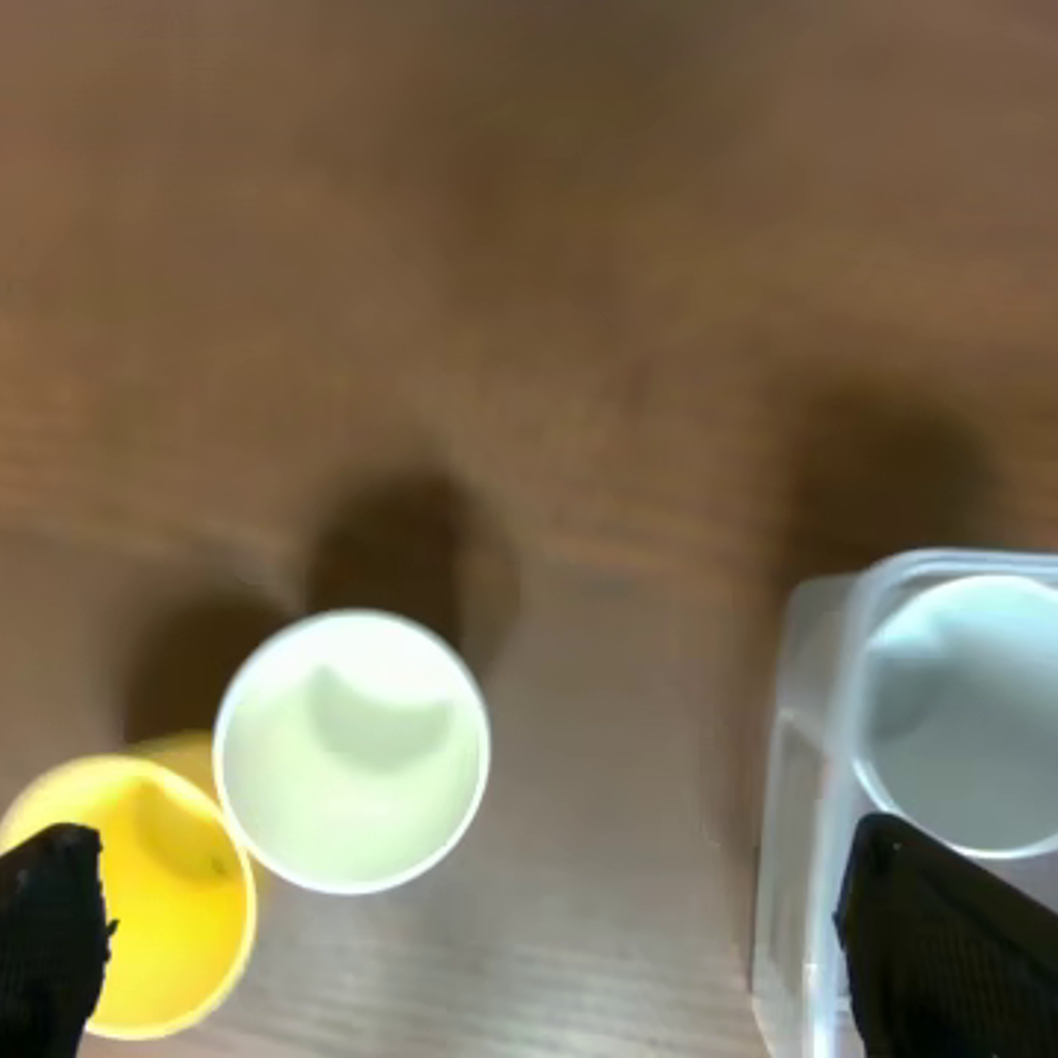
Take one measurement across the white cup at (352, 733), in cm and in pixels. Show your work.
True size ≈ 7.7 cm
Edge pixels: (352, 612), (352, 891)
Size in the image = 891 − 612 = 279 px
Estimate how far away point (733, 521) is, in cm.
34.3
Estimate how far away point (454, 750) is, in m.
0.310
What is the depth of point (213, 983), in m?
0.266
